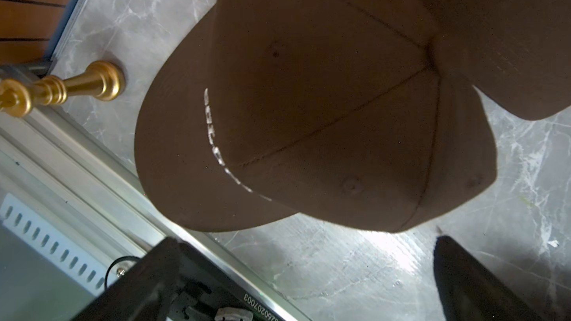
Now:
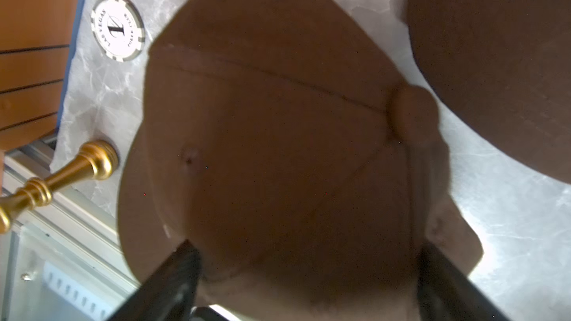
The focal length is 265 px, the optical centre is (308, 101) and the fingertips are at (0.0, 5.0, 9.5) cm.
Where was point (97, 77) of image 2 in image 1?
out of view
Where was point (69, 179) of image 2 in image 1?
[80, 89]
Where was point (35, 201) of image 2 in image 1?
[52, 97]
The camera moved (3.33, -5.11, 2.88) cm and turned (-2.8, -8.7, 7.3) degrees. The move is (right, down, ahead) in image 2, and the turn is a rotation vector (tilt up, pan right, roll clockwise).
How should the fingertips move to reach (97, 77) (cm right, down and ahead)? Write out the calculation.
In image 1: out of view, so can't triangulate
Depth ≈ 19.3 cm
Right of the camera ≈ -15.4 cm
Down from the camera ≈ -1.6 cm
Offset = (right, down, depth) - fingertips = (-15.4, -1.6, 19.3) - (0.0, 5.0, 9.5) = (-15.4, -6.6, 9.8) cm
Between the fingers? no
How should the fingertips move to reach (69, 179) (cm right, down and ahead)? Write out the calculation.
In image 1: (80, 89)
Lens distortion: small
With the camera's turn undone = (80, 89) rotated by (2.8, 8.7, -7.3) degrees = (142, 102)
Parallax in y = 102 - 179 = -77 px
Pixels from centre = 102 - 101 = 1 px
Depth = (focal length · move down - pixels from centre · move ahead) / parallax = (265 · (-5.11) - 1 · 2.88) / (-77) = (-1354.15 - 2.88) / (-77) = -1357.03 / (-77) = 17.6 cm
Right of the camera ≈ -15.9 cm
Down from the camera ≈ 4.9 cm
Offset = (right, down, depth) - fingertips = (-15.9, 4.9, 17.6) - (0.0, 5.0, 9.5) = (-15.9, -0.1, 8.1) cm
Between the fingers? no
